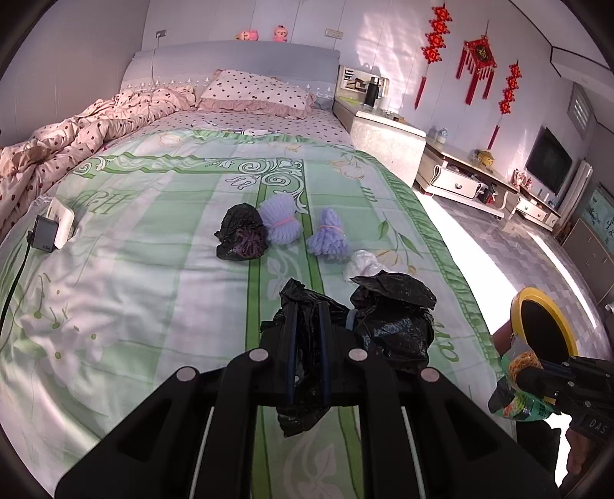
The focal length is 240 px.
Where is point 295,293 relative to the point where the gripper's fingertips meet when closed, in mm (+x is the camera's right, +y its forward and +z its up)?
(-7, 1, 10)

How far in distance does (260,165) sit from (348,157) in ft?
0.84

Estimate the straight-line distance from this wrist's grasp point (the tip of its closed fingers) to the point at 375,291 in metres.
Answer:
0.04

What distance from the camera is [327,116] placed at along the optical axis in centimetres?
141.2

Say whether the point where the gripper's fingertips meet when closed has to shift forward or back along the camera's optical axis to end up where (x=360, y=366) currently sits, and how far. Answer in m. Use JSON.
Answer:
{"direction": "back", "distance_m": 0.061}

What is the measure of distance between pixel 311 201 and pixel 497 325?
4.060 ft

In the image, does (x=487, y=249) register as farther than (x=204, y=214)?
Yes

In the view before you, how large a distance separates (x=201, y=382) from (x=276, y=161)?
22.97 inches

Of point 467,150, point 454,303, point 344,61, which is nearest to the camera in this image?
point 454,303

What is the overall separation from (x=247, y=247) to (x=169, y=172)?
359 mm

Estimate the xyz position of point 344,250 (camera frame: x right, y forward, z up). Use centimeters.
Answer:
(5.1, 33.0, -0.2)

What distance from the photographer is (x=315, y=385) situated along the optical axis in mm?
88

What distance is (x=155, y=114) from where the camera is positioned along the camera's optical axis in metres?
1.02

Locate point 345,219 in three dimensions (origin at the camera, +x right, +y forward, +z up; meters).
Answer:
(0.068, 0.425, 0.054)

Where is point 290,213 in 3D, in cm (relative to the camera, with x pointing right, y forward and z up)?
(-2.7, 35.5, 5.3)

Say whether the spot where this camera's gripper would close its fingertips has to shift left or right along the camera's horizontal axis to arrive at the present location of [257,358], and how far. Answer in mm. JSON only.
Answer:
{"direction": "left", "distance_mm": 18}

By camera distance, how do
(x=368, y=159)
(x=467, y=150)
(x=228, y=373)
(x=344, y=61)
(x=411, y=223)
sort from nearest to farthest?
(x=228, y=373) → (x=411, y=223) → (x=368, y=159) → (x=344, y=61) → (x=467, y=150)

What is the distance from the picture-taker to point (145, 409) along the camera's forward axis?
1.75 inches

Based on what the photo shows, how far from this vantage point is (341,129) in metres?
1.17

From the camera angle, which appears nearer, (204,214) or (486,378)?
(486,378)

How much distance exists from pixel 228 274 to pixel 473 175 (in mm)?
2451

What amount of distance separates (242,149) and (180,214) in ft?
1.14

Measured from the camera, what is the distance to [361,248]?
1.207 feet

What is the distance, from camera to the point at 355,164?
2.000 ft

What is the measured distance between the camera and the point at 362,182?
54.1cm

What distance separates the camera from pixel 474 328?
270 mm

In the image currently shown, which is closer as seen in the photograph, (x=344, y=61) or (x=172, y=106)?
(x=172, y=106)
